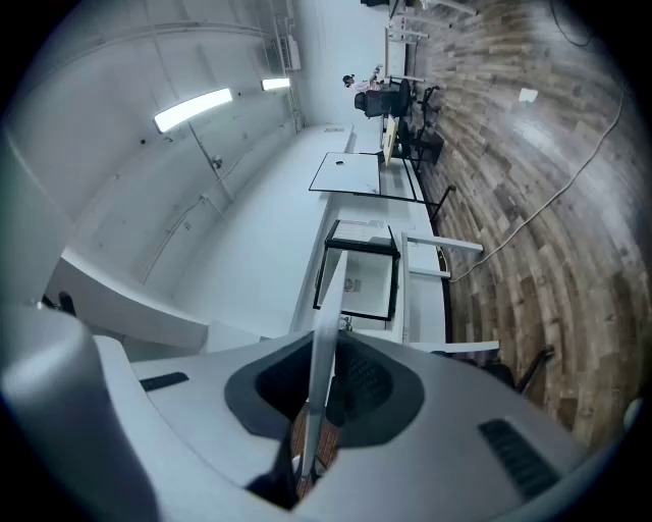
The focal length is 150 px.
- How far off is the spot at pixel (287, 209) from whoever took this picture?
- Around 1.83 m.
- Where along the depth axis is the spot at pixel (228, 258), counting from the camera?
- Its depth is about 1.55 m.
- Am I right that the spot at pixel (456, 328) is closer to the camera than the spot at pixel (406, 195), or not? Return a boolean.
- true
